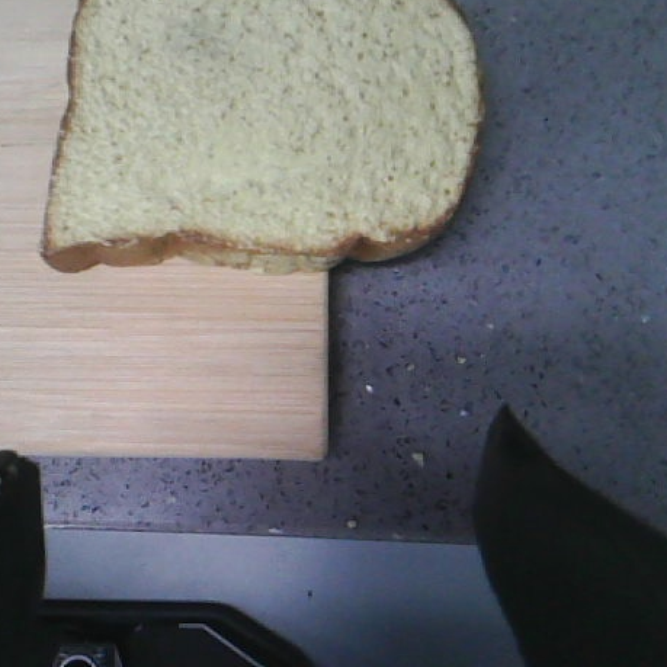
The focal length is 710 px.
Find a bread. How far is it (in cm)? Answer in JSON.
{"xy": [266, 121], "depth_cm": 24.2}
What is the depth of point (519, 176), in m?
0.260
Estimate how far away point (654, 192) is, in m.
0.254
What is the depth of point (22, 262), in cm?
25.2
